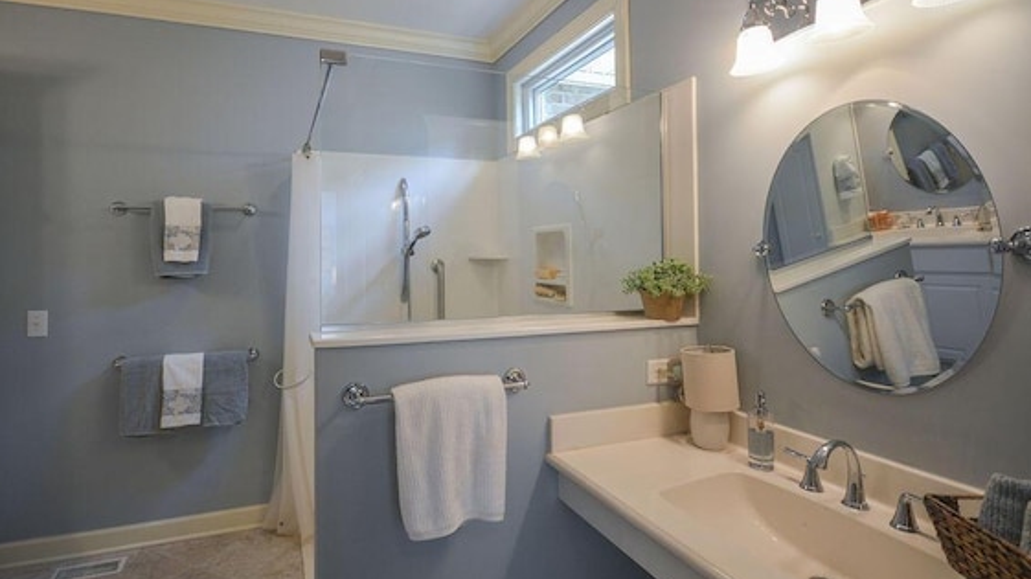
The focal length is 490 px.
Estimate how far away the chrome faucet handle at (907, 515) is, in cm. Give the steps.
Opposite edges: (905, 491), (905, 533)
Physical size: about 8.8 cm
Apparent size = 533 - 491 = 42 px
Depth = focal length * physical size / apparent size = 490 * 8.8 / 42 = 102.7 cm
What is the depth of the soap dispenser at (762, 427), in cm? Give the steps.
Opposite edges: (760, 391), (760, 470)
Physical size: about 21.9 cm
Apparent size = 470 - 391 = 79 px
Depth = focal length * physical size / apparent size = 490 * 21.9 / 79 = 135.8 cm
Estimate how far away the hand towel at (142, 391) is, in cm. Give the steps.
Opposite edges: (139, 356), (139, 436)
Physical size: about 37.8 cm
Apparent size = 436 - 356 = 80 px
Depth = focal length * physical size / apparent size = 490 * 37.8 / 80 = 231.5 cm
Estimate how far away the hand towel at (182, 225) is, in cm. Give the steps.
Opposite edges: (183, 197), (182, 263)
Physical size: about 32.0 cm
Apparent size = sqrt((183 - 182)^2 + (263 - 197)^2) = 66 px
Depth = focal length * physical size / apparent size = 490 * 32.0 / 66 = 237.6 cm
